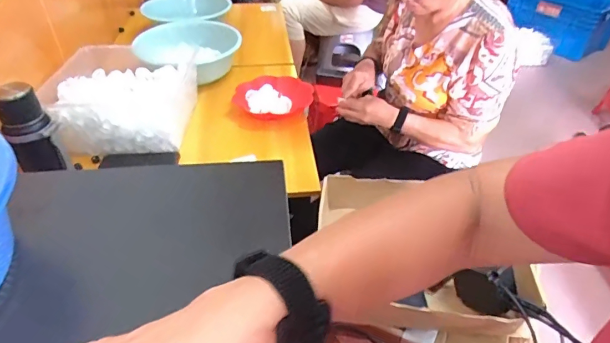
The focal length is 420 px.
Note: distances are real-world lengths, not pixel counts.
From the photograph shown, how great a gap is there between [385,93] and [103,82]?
0.741 m

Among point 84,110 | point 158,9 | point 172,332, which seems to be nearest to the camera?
point 172,332

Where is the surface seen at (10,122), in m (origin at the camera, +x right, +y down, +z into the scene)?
(-0.511, -0.085, 0.732)

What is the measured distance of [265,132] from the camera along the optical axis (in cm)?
103.7

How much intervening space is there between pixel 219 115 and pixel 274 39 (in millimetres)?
665

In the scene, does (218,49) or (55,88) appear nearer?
(55,88)

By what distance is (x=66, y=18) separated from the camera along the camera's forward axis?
1423 millimetres

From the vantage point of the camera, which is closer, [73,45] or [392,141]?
[392,141]

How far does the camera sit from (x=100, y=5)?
4.790ft

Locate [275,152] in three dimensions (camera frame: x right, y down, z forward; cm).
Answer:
(-7.0, -4.4, 99.8)

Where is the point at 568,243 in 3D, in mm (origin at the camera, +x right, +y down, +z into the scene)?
(155, 43, 248)

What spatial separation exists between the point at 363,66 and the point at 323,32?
106.2cm

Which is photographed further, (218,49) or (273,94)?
(218,49)

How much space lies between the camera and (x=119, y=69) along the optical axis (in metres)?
1.109

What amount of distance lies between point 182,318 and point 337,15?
1987mm

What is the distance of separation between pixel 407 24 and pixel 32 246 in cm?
93.2

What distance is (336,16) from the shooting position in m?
2.021

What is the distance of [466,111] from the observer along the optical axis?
955mm

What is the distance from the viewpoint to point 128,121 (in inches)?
35.63

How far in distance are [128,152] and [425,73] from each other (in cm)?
70.5

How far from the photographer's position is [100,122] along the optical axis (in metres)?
0.890

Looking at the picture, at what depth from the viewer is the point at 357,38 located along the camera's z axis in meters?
2.185

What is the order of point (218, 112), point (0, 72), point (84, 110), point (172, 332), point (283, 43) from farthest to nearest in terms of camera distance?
point (283, 43) → point (218, 112) → point (0, 72) → point (84, 110) → point (172, 332)
